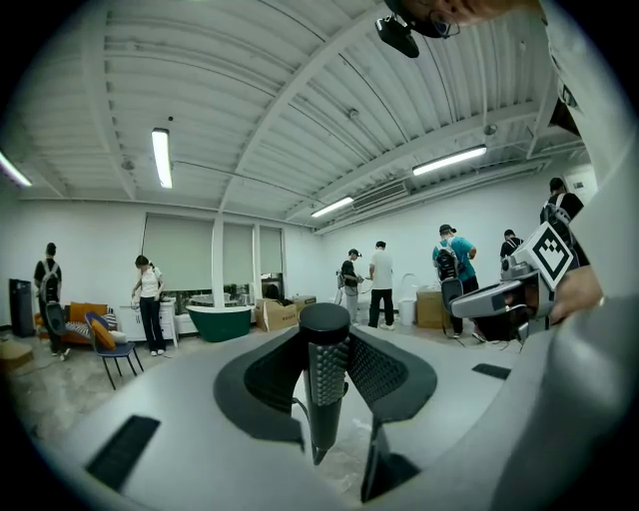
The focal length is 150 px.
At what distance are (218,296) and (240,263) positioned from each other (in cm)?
93.2

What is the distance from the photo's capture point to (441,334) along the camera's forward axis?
1768 mm

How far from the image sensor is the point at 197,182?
6.802 feet

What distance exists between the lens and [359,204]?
331.4cm

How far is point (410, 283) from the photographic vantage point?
113.49 inches

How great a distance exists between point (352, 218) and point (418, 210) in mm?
1613

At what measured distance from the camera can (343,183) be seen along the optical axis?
2.568m

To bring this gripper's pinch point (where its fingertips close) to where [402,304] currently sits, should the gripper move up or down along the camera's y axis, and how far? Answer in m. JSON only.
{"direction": "down", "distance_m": 0.897}

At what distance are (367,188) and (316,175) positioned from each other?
1192 mm

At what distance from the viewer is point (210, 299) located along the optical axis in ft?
9.263

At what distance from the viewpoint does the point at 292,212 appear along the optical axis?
12.327 ft

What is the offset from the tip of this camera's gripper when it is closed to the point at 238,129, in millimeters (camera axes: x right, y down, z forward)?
(-987, -1537, 1231)

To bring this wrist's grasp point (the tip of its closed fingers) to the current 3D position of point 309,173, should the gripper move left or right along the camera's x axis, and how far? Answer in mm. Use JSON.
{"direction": "left", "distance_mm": 218}

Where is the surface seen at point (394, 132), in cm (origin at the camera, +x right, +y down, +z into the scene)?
(98.5, -163.9, 156.9)

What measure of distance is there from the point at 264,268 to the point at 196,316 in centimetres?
200.8

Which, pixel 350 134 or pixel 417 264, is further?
pixel 417 264

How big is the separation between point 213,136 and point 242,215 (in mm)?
2260

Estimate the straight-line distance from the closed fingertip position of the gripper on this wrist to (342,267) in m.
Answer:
2.828

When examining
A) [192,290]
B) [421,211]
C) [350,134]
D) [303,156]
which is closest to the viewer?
[350,134]

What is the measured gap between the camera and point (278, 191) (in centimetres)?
290.0

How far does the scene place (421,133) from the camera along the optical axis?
1.513 m

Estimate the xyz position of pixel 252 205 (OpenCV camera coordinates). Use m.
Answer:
(-1.648, -1.186, 3.330)

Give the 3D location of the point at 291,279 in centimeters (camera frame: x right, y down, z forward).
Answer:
(-84.7, 71.8, 416.9)

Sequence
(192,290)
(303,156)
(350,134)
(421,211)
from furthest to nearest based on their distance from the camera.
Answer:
(421,211), (192,290), (303,156), (350,134)

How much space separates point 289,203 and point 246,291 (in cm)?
242.7

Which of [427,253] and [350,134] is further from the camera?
[427,253]

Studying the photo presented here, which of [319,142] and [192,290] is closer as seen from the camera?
[319,142]
